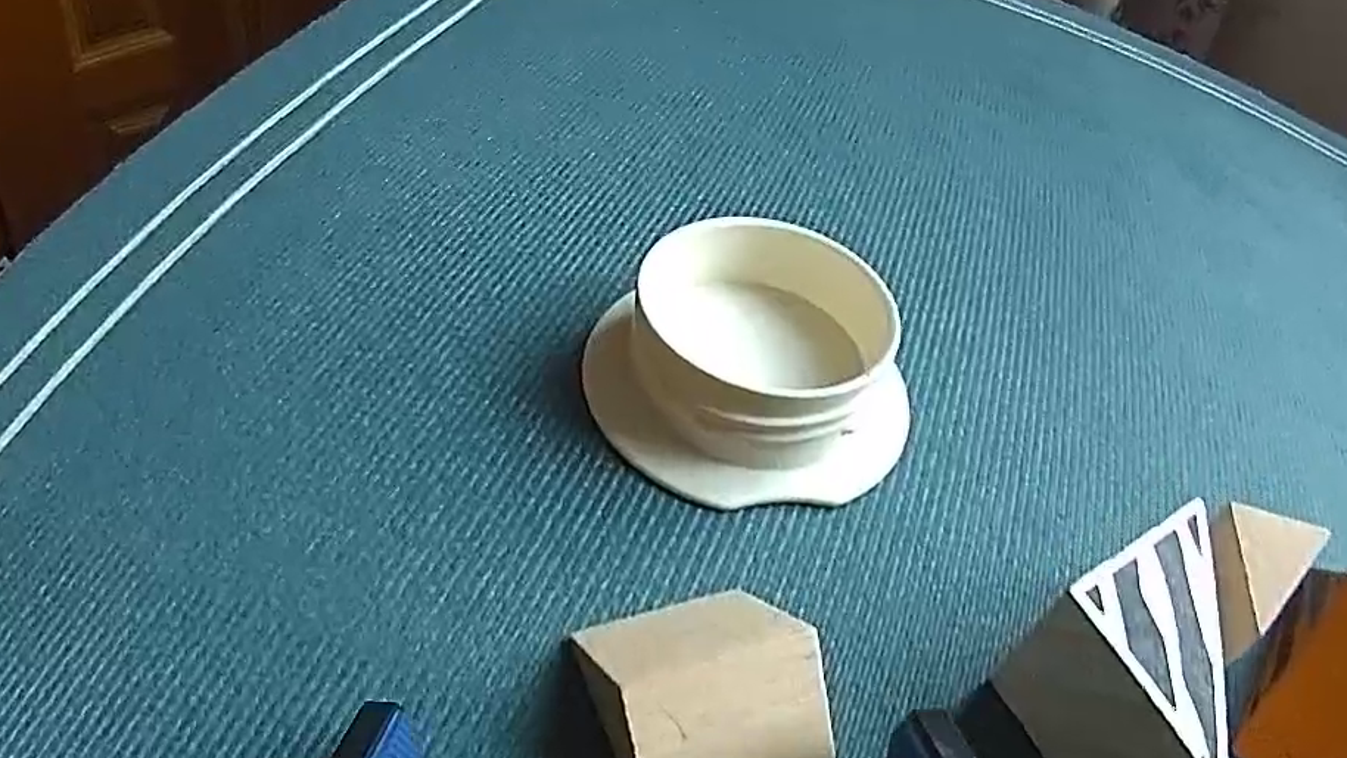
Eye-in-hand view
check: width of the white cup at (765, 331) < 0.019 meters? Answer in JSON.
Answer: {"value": false}
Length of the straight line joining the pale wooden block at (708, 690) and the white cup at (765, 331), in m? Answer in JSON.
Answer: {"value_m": 0.074}
